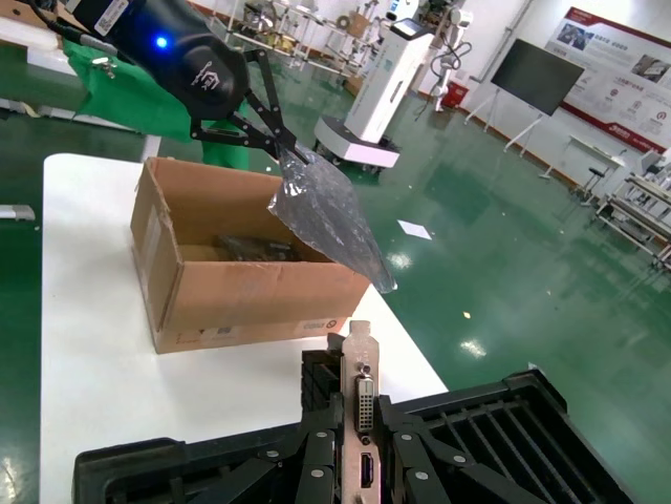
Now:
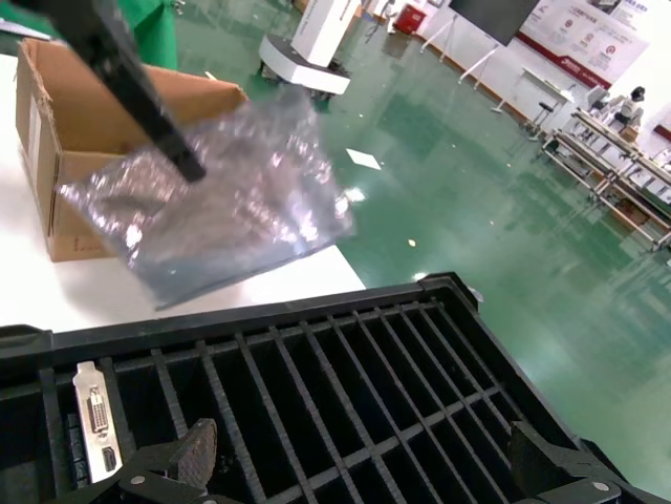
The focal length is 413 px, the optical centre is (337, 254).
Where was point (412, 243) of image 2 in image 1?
[467, 315]
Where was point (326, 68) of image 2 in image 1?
[377, 144]
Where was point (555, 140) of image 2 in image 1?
[609, 205]
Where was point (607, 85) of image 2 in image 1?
[661, 150]
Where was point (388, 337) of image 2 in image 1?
[477, 441]
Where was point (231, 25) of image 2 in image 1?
[286, 107]
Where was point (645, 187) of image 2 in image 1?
out of view
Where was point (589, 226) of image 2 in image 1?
[655, 294]
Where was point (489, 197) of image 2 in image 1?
[542, 265]
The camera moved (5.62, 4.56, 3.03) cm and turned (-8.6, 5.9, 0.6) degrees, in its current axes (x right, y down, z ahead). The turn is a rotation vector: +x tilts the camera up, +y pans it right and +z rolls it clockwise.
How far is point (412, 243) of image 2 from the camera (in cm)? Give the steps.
In image 1: (467, 315)
Lens distortion: small
Corrected for the turn = (467, 315) rotated by (8.6, -5.9, -0.6) degrees = (421, 251)
Parallax in x = 421 − 412 = 9 px, too small to triangulate
Depth ≈ 250.5 cm
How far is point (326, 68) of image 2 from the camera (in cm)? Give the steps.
In image 1: (377, 144)
Lens distortion: small
Corrected for the turn = (377, 144) rotated by (8.6, -5.9, -0.6) degrees = (334, 75)
Parallax in x = 334 − 326 = 8 px, too small to triangulate
Depth ≈ 323.4 cm
